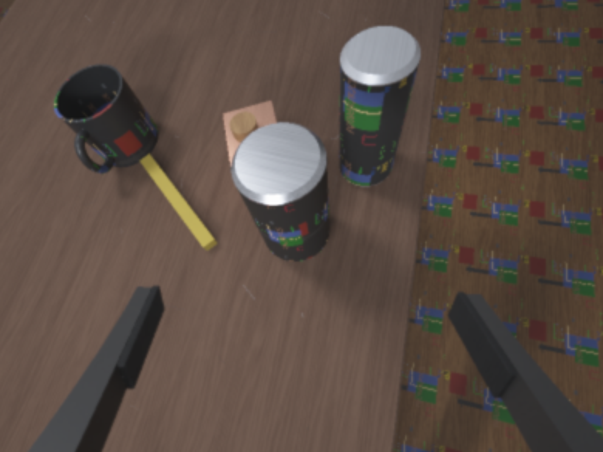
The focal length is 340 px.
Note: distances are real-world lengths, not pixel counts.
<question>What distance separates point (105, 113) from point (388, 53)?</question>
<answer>roughly 0.271 m</answer>
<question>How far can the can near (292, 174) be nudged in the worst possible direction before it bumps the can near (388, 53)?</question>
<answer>roughly 0.041 m</answer>
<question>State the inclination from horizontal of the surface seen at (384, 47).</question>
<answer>roughly 0°</answer>
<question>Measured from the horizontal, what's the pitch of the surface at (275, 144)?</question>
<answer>roughly 0°</answer>
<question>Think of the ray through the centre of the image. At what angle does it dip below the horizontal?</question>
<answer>roughly 64°</answer>
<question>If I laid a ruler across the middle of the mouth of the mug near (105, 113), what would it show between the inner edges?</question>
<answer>roughly 0.073 m</answer>
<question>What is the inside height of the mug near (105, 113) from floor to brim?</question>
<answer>roughly 0.071 m</answer>
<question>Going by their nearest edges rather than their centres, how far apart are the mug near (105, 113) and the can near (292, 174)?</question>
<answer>roughly 0.179 m</answer>
